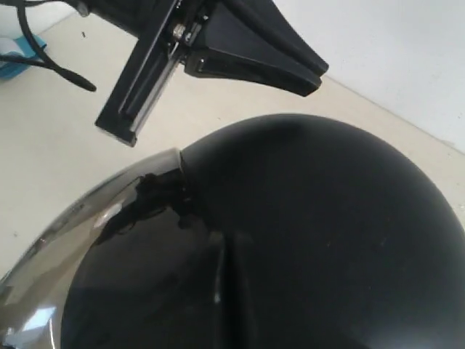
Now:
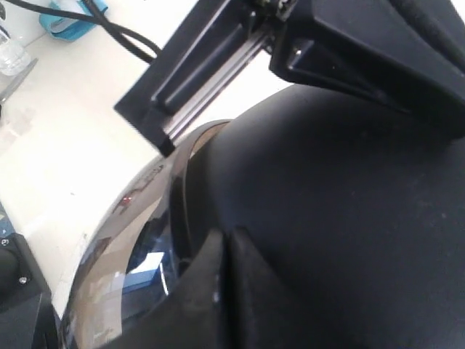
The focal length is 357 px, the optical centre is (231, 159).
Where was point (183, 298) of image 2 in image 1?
on the gripper
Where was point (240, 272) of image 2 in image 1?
on the gripper
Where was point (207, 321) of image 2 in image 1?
on the gripper
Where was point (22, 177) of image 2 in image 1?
out of view
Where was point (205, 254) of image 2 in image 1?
on the gripper
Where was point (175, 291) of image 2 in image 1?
on the gripper
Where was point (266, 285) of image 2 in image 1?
on the gripper
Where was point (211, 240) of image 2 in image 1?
on the gripper
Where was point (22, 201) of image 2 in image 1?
out of view
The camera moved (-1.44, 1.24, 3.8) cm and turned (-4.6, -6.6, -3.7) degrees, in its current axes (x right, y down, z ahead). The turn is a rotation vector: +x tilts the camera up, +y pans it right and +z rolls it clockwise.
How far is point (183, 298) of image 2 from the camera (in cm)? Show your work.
Same point in image 1: it moves with the camera, so can't triangulate
Depth by eye ~ 7.6 cm
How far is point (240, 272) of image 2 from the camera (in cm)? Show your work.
Same point in image 1: it moves with the camera, so can't triangulate
Depth by eye ~ 8.9 cm
